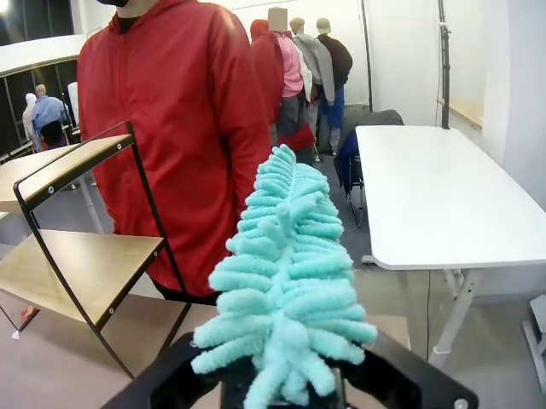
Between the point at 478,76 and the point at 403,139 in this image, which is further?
the point at 478,76

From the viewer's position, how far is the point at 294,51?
80.65 inches

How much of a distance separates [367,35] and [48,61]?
23.145 feet

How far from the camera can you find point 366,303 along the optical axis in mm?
1445

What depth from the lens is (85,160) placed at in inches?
12.27

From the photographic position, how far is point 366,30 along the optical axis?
9.302 ft

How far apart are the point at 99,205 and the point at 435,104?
12.903 ft

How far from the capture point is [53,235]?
54.3 centimetres

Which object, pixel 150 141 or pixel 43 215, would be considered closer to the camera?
pixel 150 141

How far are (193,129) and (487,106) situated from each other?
1365mm

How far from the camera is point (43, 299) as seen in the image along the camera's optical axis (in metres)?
0.369

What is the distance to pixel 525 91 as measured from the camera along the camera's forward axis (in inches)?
35.51

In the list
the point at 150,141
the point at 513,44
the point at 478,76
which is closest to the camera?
the point at 150,141

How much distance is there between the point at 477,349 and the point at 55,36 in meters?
8.742

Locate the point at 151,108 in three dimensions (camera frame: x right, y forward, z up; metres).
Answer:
(-0.238, 0.545, 0.201)

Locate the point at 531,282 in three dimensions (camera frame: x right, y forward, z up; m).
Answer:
(1.282, 1.114, -0.353)

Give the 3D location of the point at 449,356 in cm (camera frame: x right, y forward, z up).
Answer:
(72.7, 102.9, -60.1)

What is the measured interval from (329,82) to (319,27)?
58.7 cm

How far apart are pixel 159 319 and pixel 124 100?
1.456 feet

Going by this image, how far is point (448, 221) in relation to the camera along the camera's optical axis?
718 mm

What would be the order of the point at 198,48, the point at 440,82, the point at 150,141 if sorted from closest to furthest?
the point at 198,48, the point at 150,141, the point at 440,82

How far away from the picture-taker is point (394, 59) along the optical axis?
9.463ft
